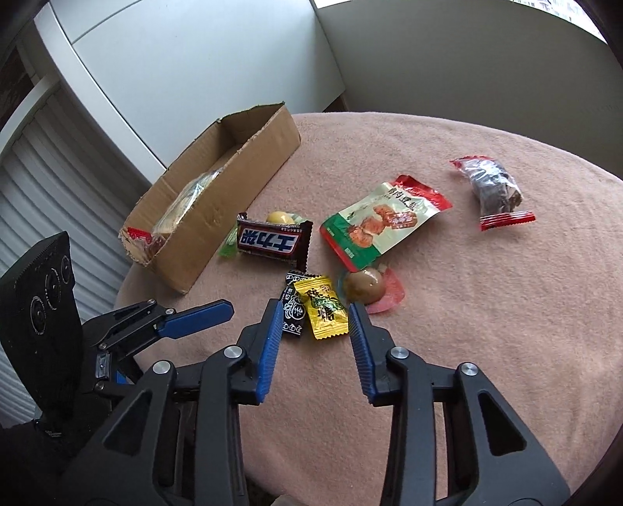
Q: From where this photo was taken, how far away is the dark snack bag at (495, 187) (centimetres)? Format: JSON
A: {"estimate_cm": 14.0}
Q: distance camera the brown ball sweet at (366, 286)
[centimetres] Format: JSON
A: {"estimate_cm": 15.0}
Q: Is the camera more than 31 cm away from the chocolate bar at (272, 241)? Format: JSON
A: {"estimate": false}
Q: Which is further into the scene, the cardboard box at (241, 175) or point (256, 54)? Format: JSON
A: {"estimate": "point (256, 54)"}
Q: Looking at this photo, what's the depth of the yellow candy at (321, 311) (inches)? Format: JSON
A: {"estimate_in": 6.0}
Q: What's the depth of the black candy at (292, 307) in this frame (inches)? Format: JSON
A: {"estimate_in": 6.5}
